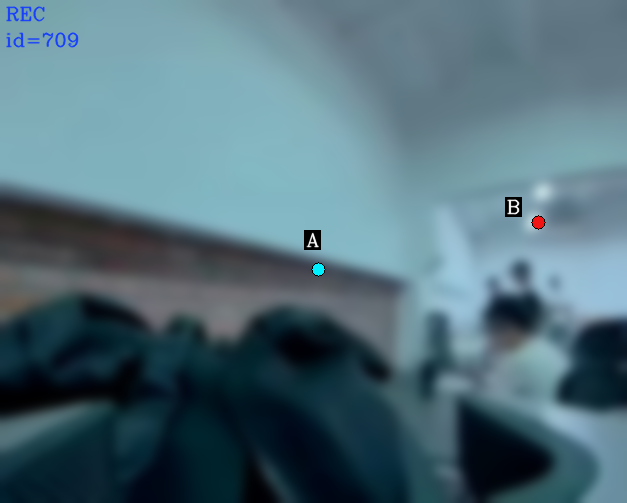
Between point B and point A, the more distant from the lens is point B.
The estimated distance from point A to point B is 5.54 meters.
